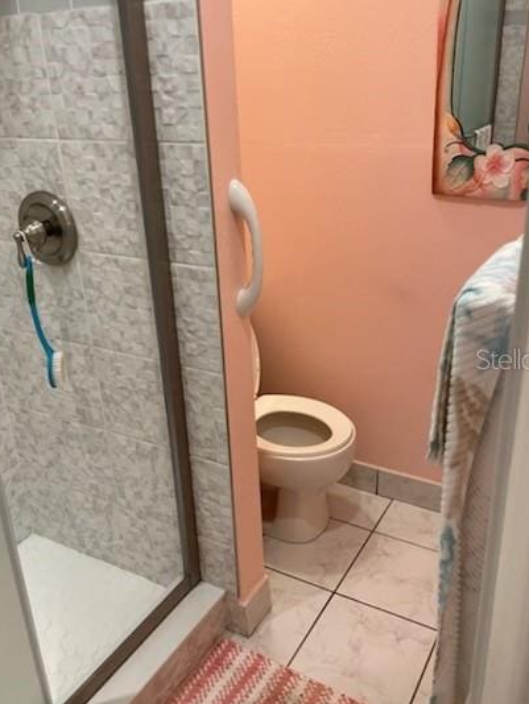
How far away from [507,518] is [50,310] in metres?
1.46

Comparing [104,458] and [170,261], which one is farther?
[104,458]

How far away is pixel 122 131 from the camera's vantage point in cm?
135

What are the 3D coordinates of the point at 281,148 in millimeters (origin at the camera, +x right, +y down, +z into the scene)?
(52, -617, 2008)

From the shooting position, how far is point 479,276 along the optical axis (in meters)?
0.67

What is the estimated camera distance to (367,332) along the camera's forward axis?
2.10 metres

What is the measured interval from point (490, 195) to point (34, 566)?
1654 mm

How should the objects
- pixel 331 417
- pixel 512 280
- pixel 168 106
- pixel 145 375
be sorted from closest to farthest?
pixel 512 280 < pixel 168 106 < pixel 145 375 < pixel 331 417

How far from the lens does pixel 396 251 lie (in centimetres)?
194

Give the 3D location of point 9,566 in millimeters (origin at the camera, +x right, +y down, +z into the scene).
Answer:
(-486, 410, 1274)

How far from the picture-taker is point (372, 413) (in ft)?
7.25

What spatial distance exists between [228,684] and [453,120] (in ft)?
5.07

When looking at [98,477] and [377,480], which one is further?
[377,480]

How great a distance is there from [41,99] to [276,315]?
105 cm

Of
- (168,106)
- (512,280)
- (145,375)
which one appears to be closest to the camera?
(512,280)

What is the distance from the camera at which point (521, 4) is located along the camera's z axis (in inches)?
60.1

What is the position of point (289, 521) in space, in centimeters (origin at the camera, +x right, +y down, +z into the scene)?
(8, 54, 210)

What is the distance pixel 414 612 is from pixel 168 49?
1532 mm

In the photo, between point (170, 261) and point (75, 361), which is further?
point (75, 361)

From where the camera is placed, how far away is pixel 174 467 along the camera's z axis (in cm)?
164

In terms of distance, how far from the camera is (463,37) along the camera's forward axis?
5.34ft

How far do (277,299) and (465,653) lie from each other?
4.95ft

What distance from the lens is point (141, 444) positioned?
1.68 meters
